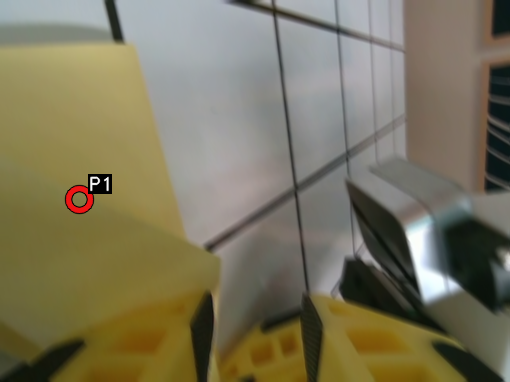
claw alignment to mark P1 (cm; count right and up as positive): [-5, 3]
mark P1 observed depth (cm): 8
